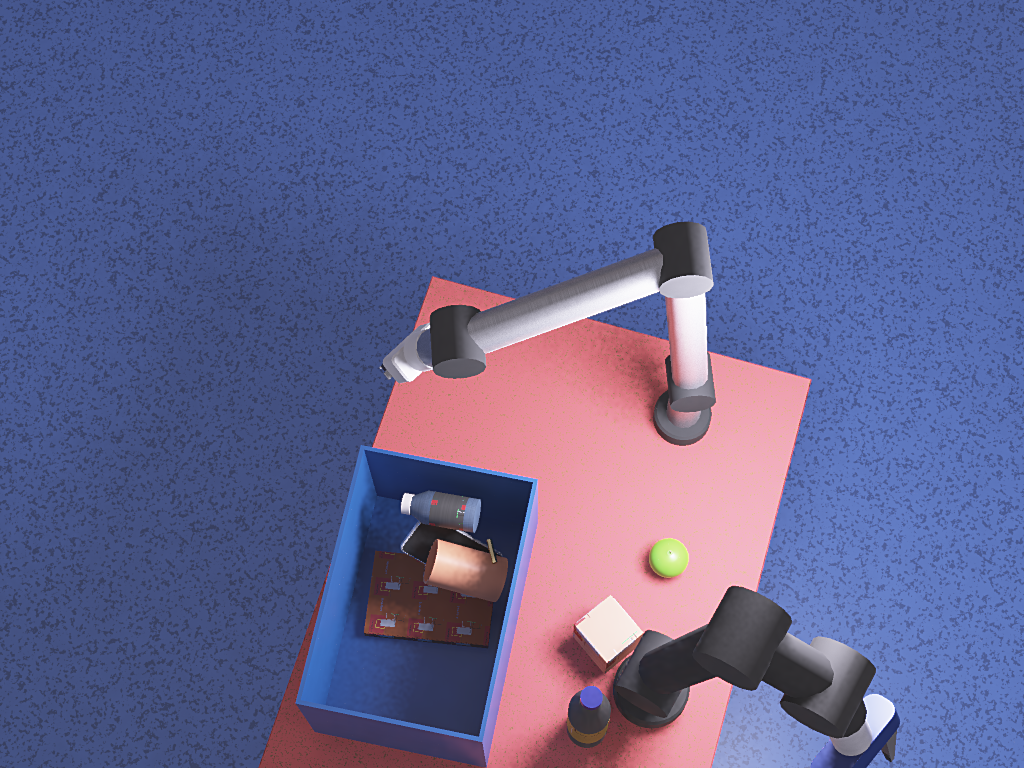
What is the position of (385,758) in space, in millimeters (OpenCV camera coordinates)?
(-186, 551, 2502)

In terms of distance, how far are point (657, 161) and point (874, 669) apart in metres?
1.834

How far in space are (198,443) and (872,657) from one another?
4.642 ft

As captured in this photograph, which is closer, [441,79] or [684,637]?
[684,637]

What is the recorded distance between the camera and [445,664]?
8.365 ft

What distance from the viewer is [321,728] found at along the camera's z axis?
2472 millimetres

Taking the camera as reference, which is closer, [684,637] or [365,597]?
[684,637]

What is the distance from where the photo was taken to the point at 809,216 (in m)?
3.659

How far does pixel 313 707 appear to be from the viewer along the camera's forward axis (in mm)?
2313

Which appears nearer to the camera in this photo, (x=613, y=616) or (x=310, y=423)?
(x=613, y=616)

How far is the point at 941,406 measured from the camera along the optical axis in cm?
349.5

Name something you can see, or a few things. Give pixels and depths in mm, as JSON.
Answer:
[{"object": "book", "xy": [422, 606], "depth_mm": 2563}, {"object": "box", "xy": [607, 634], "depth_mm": 2487}]

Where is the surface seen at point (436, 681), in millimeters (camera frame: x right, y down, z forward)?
(-113, 444, 2540)

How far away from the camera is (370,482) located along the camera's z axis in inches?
100.82

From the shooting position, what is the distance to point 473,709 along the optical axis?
8.282 ft

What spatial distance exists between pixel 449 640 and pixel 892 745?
67.1 centimetres

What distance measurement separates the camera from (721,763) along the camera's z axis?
3235mm

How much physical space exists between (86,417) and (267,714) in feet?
2.411
